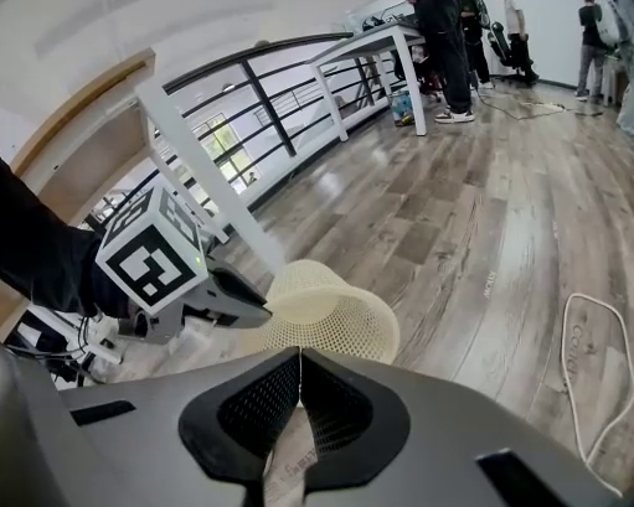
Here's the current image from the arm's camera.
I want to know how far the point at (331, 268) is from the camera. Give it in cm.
~64cm
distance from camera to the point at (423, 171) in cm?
~80cm
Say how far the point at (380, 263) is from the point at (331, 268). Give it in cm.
~16cm
